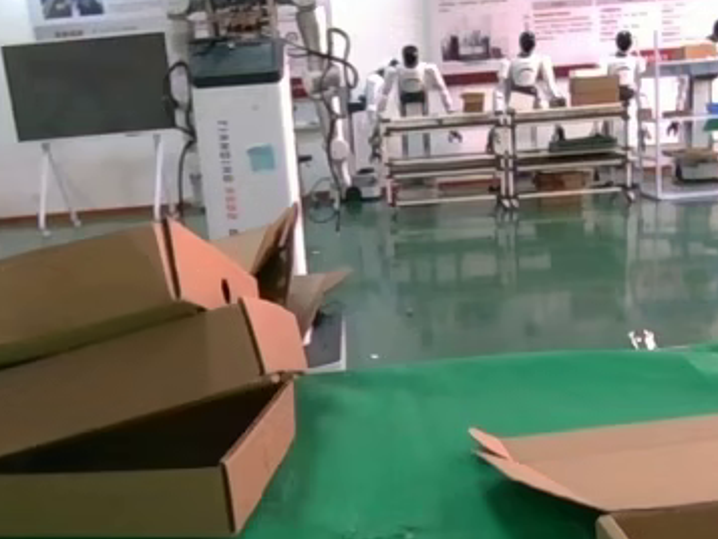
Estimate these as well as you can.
1. in the picture how much farther away the spot at pixel (47, 95) is than the cartons at (87, 385)
Measure in m. Round it. Leave out the unit.
5.8
2. Going by depth from the camera, is the spot at pixel (421, 230) the nearer one relative to the spot at pixel (385, 43)?
Yep.
3. Quick one: the spot at pixel (379, 139) or the spot at pixel (706, 264), which is farther out from the camera?
spot at pixel (379, 139)
4. What distance separates the spot at pixel (65, 226) from the camera, in m? Round it. Leave out the unit.
6.5
5. Tell me the distance between the camera and the spot at pixel (546, 67). Measure in m. Round it. Leave out the unit.
6.1
6. How far are the cartons at (87, 385) and the spot at pixel (65, 226) from each other, in m? Round it. Leave out the unit.
6.4
